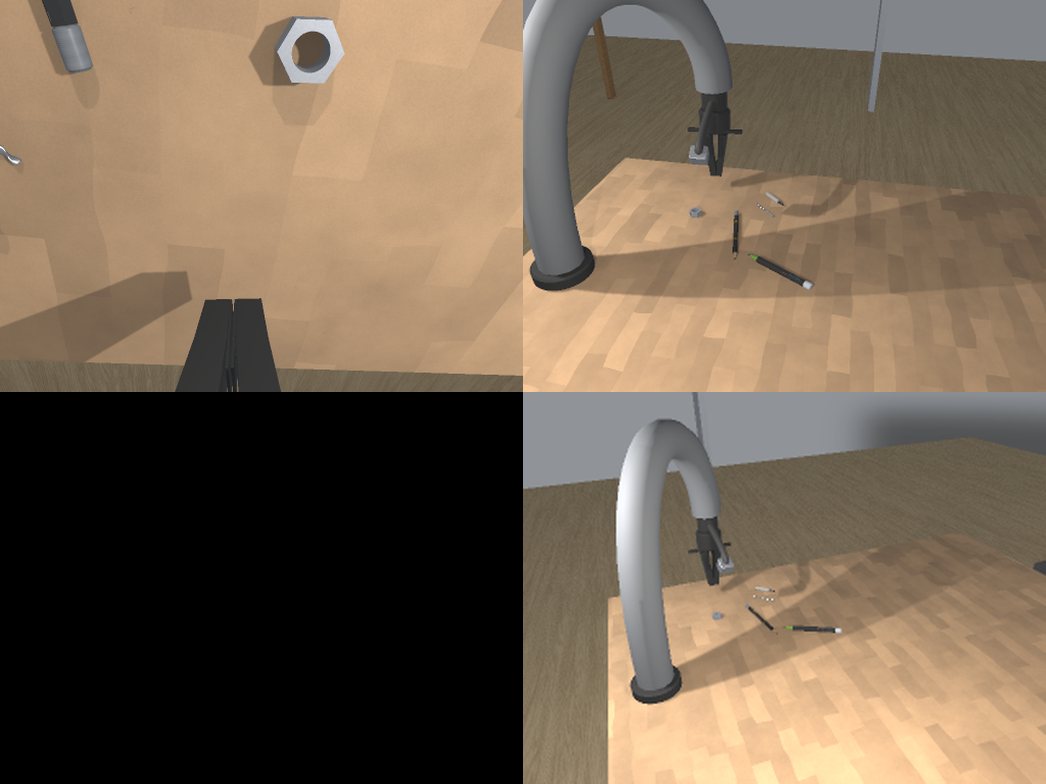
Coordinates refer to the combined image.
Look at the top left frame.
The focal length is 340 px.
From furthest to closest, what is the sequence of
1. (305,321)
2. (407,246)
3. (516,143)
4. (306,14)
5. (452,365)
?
(452,365), (305,321), (407,246), (516,143), (306,14)

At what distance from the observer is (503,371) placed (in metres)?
0.242

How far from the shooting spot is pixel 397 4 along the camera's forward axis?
0.376 ft

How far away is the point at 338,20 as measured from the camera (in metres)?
0.116

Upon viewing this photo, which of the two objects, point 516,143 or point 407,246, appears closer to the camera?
point 516,143

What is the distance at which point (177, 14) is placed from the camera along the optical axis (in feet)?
0.368

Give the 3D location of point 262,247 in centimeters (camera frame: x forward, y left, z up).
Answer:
(16.8, -0.1, -2.5)

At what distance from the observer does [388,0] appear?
114 mm

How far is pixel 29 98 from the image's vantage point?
0.406ft

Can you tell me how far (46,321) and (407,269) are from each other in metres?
0.197

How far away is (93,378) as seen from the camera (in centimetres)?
147.8

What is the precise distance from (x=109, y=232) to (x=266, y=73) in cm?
10.0

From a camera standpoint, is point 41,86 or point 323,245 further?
point 323,245

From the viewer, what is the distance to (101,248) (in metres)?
0.162

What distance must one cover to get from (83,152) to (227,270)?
8.6 cm

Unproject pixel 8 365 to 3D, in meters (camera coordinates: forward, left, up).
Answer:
(1.391, 1.031, -0.687)
